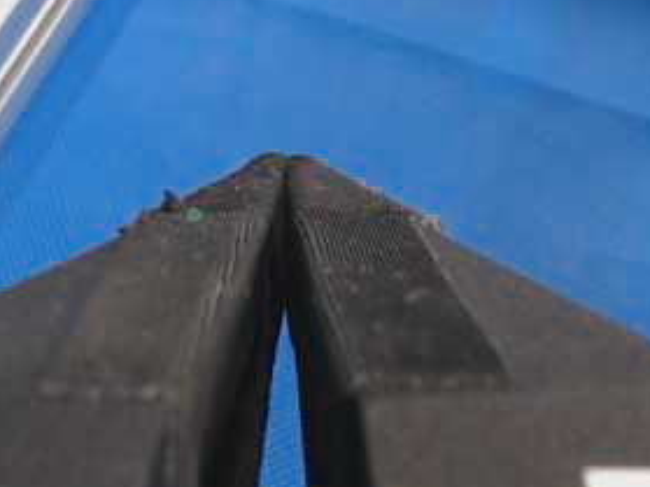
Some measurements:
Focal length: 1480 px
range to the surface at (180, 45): 0.29 metres
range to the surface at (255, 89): 0.28 metres
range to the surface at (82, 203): 0.26 metres
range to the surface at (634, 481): 0.07 metres
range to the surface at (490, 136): 0.28 metres
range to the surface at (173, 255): 0.11 metres
